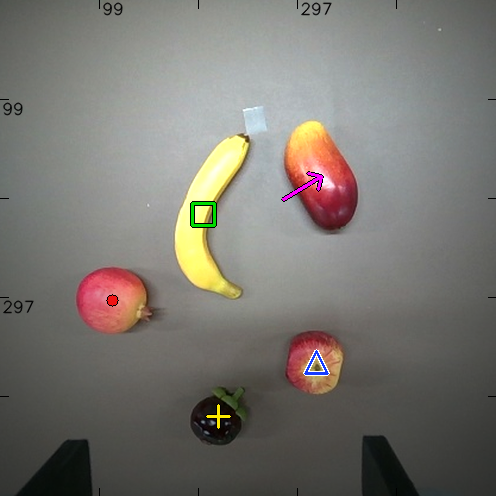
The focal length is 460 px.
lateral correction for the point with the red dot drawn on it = 15 cm left
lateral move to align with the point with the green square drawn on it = 5 cm left
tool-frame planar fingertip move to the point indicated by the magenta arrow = 8 cm right and 14 cm up
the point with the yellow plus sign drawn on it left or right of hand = Left
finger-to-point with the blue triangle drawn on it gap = 35 cm
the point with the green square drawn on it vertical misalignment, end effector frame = 10 cm up
